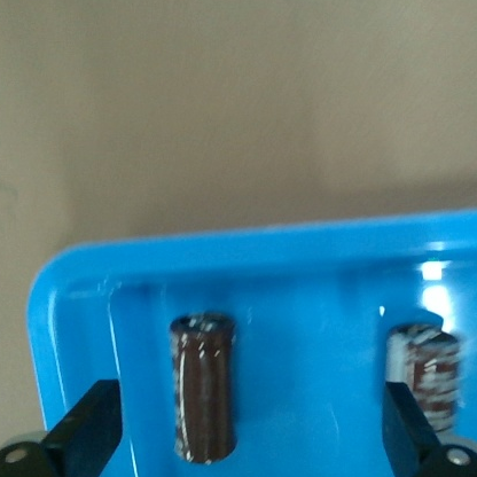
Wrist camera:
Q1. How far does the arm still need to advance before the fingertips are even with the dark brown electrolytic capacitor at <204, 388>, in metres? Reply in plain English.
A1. For the fingertips to be even with the dark brown electrolytic capacitor at <204, 388>, the arm must advance 0.027 m.

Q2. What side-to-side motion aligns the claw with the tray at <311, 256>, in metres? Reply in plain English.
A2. Centering the tool tip on the tray at <311, 256> calls for a sideways translation of 0.022 m right.

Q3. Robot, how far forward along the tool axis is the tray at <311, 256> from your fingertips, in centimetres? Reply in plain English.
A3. Only counting the approach direction, the tray at <311, 256> is forward of the fingertip plane by 1.2 cm.

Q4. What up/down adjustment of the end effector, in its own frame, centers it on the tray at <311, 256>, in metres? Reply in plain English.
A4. The up/down offset of the tray at <311, 256> from the tool axis, in the gripper frame, is 0.054 m up.

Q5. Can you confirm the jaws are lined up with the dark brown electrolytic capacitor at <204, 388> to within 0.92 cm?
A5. no

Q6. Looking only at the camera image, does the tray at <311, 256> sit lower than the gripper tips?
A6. No.

